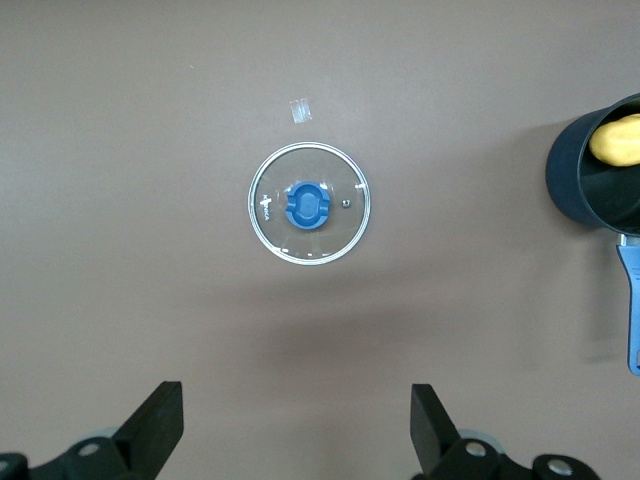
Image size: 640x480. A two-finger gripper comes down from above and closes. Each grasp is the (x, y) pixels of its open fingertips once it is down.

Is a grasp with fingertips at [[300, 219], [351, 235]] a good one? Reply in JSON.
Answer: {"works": false, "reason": "finger_hits_object"}

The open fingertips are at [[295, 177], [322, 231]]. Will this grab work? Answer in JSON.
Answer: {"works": true}

